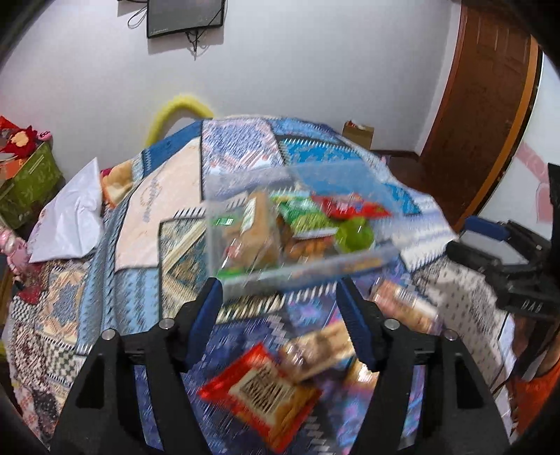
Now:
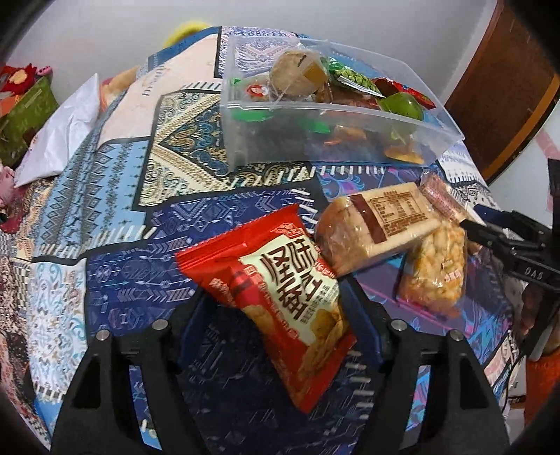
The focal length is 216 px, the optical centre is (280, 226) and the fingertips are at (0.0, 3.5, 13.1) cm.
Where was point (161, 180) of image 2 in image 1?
[175, 311]
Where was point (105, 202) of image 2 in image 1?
[135, 324]
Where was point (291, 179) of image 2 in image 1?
[267, 309]
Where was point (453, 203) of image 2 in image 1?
[400, 305]
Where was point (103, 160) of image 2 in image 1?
[125, 286]
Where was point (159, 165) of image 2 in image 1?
[171, 297]
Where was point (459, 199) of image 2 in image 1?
[407, 298]
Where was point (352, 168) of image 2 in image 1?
[314, 289]
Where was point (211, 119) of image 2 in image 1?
[203, 251]
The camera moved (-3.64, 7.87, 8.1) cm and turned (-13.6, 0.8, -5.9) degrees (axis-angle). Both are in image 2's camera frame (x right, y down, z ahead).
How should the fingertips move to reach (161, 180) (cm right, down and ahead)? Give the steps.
In image 1: (175, 311)
Lens distortion: too large to triangulate
Depth by eye ≈ 17.6 cm
Right of the camera ≈ -11.1 cm
Down from the camera ≈ -4.3 cm
Offset = (right, down, depth) - fingertips = (-11.1, -4.3, 17.6) - (0.0, 3.5, 13.1) = (-11.1, -7.8, 4.5) cm
Between the fingers? no
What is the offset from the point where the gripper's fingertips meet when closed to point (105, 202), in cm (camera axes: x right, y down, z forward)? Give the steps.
In image 1: (135, 324)
Lens distortion: too large to triangulate
Depth by eye ≈ 15.8 cm
Right of the camera ≈ -17.1 cm
Down from the camera ≈ -2.3 cm
Offset = (right, down, depth) - fingertips = (-17.1, -2.3, 15.8) - (0.0, 3.5, 13.1) = (-17.1, -5.8, 2.7) cm
Between the fingers? no
